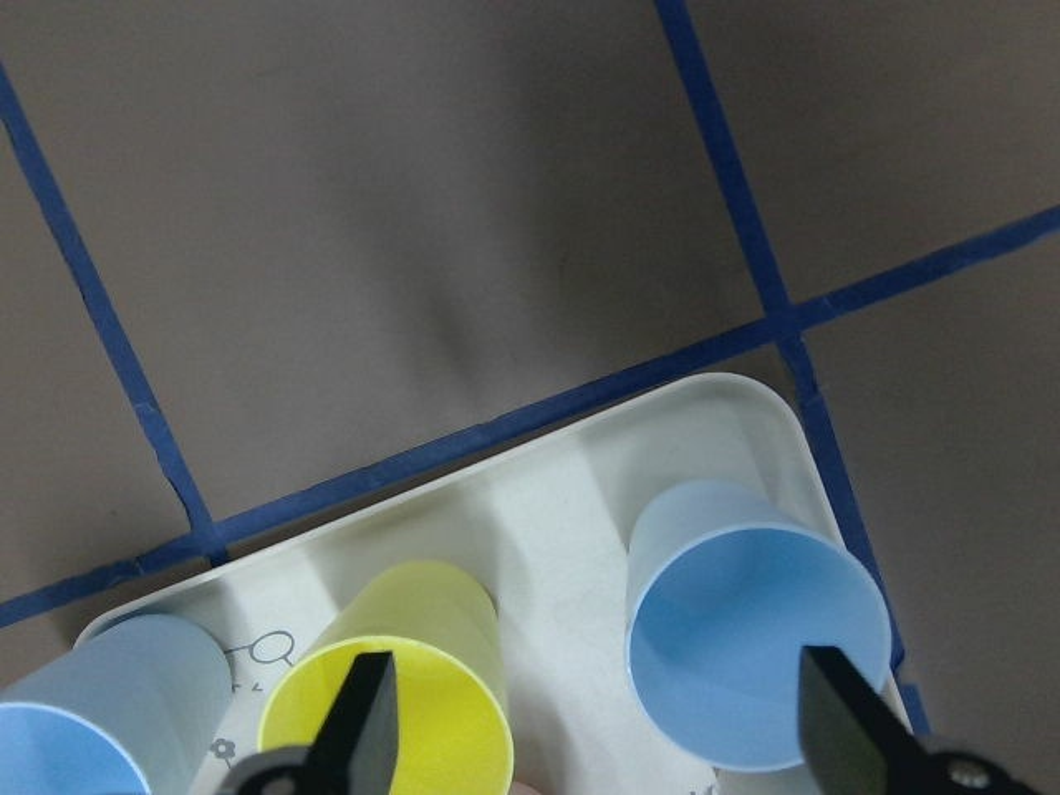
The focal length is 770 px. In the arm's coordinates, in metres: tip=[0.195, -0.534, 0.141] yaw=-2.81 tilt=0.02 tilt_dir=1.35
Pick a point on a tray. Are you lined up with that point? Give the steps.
Tray: pixel (535, 520)
Spot straight below the gripper: (573, 499)
Offset right in the picture ~ -0.015 m
Offset up in the picture ~ -0.009 m
Picture right, in the arm's axes = (cos(yaw), sin(yaw)) = (cos(-2.81), sin(-2.81)) = (-0.946, -0.326)
Picture up, in the arm's axes = (-sin(yaw), cos(yaw)) = (0.326, -0.946)
Move = offset right * picture right + offset up * picture up = -0.015 * (-0.946, -0.326) + (-0.009) * (0.326, -0.946) = (0.011, 0.013) m
New position = tip + move = (0.195, -0.534) + (0.011, 0.013) = (0.206, -0.521) m
Length of the move = sqrt(0.011**2 + 0.013**2) = 0.017 m
Lined up (within 0.02 m)? 0.017 < 0.02, so yes
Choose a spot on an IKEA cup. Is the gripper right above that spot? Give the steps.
IKEA cup: pixel (421, 611)
Spot straight below the gripper: (573, 499)
Offset right in the picture ~ -0.050 m
Offset up in the picture ~ -0.021 m
Picture right, in the arm's axes = (cos(yaw), sin(yaw)) = (cos(-2.81), sin(-2.81)) = (-0.946, -0.326)
Picture up, in the arm's axes = (-sin(yaw), cos(yaw)) = (0.326, -0.946)
Move = offset right * picture right + offset up * picture up = -0.050 * (-0.946, -0.326) + (-0.021) * (0.326, -0.946) = (0.040, 0.036) m
New position = tip + move = (0.195, -0.534) + (0.040, 0.036) = (0.235, -0.498) m
Length of the move = sqrt(0.040**2 + 0.036**2) = 0.054 m
Lined up (within 0.02 m)? 0.054 >= 0.02, so no
